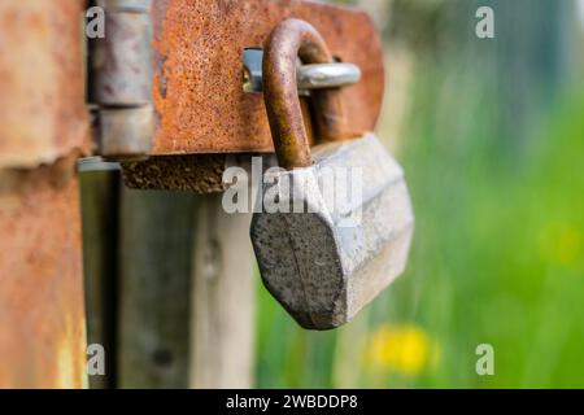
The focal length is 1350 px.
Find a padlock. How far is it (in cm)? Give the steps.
Position in the image: (323, 225)
Edge pixels: (292, 20), (347, 320)
Size in the image = sqrt((347 - 292)**2 + (320 - 20)**2) = 305 px
Physical size ~ 7.9 cm
Distance from the camera = focal length * physical size / size in the image = 1350 * 7.9 / 305 = 35.0 cm
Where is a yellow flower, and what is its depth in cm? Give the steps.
Position in the image: (400, 349)
Edge pixels: (365, 348), (436, 350)
Size in the image = sqrt((436 - 365)**2 + (350 - 348)**2) = 71 px
Physical size ~ 4.1 cm
Distance from the camera = focal length * physical size / size in the image = 1350 * 4.1 / 71 = 78.0 cm
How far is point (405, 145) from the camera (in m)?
0.84
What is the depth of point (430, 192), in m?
0.84
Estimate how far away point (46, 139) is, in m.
0.28
